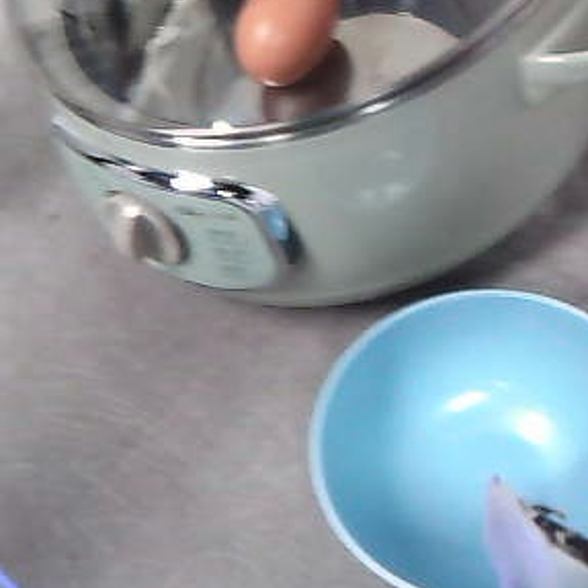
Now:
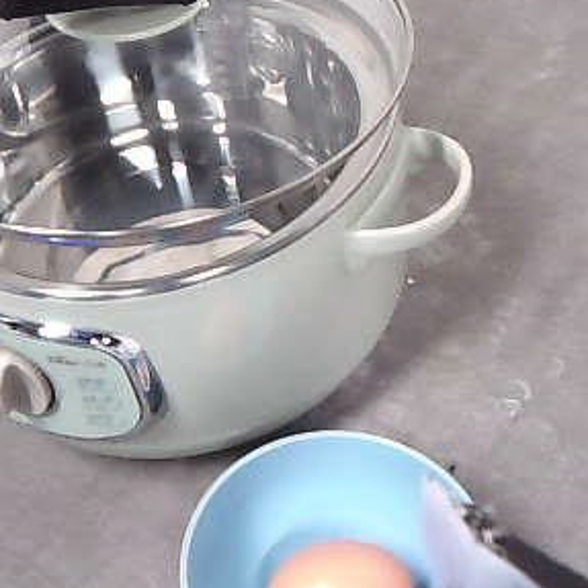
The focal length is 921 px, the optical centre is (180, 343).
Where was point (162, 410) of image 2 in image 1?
[301, 262]
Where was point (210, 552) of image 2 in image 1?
[344, 414]
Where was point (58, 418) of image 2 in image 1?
[191, 268]
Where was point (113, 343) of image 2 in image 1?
[245, 194]
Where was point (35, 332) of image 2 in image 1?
[165, 182]
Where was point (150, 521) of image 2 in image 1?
[292, 370]
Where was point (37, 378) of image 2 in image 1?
[168, 228]
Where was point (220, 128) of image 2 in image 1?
out of view
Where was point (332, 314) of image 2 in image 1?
[503, 153]
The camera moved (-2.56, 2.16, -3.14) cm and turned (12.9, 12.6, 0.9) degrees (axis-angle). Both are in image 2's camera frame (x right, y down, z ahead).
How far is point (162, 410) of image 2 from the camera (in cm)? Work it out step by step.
Same point in image 1: (301, 262)
Lens distortion: small
With the camera's turn undone = (301, 262) rotated by (-12.9, -12.6, -0.9) degrees = (97, 471)
Shift in x = 97 - 162 = -65 px
Pixels from centre = 97 - 180 = -83 px
Depth = (focal length · move right - pixels from centre · move ahead) / shift = (921 · (-2.56) - (-83) · (-3.14)) / (-65) = (-2357.76 - 260.62) / (-65) = -2618.38 / (-65) = 40.3 cm
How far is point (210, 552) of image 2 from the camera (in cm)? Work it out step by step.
Same point in image 1: (344, 414)
Lens distortion: small
With the camera's turn undone = (344, 414) rotated by (-12.9, -12.6, -0.9) degrees = (144, 627)
Shift in y = 627 - 552 = 75 px
Pixels from centre = 627 - 343 = 284 px
Depth = (focal length · move down - pixels from centre · move ahead) / shift = (921 · 2.16 - 284 · (-3.14)) / 75 = (1989.36 - (-891.76)) / 75 = 2881.12 / 75 = 38.4 cm
